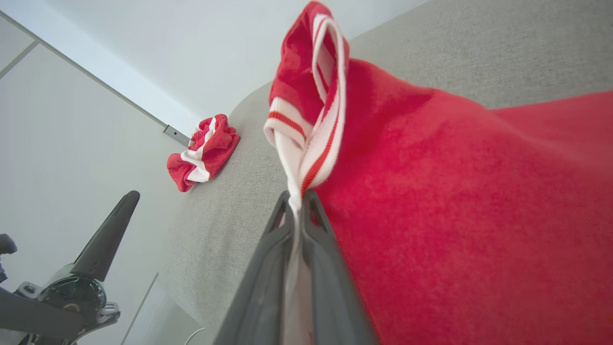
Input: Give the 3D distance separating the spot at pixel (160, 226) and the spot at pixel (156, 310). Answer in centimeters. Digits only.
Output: 37.2
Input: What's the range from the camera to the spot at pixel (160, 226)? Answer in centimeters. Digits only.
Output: 107.7
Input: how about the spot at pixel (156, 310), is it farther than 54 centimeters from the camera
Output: Yes.
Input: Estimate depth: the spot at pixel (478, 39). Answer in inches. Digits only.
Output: 7.5
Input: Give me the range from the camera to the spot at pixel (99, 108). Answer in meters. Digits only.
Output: 0.936
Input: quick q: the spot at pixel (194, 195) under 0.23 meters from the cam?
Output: No.
